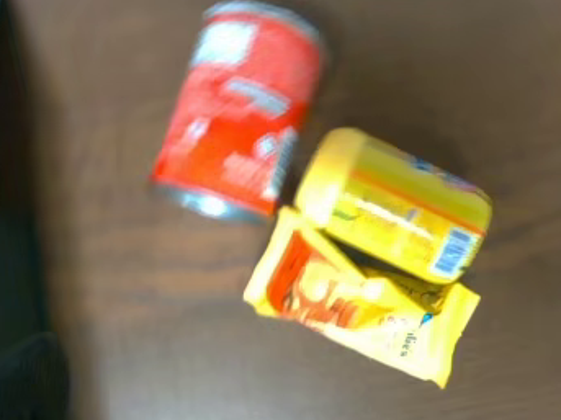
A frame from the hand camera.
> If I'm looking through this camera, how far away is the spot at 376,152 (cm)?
Looks like 27.1 centimeters.
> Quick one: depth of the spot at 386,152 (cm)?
It's roughly 27.3 centimeters from the lens.
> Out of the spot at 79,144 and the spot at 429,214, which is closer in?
The spot at 429,214 sits closer.
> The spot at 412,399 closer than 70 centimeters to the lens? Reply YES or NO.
YES
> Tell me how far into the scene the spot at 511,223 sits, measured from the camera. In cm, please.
Roughly 30.9 centimeters.
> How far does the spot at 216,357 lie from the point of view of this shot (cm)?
It's roughly 30.8 centimeters from the lens.
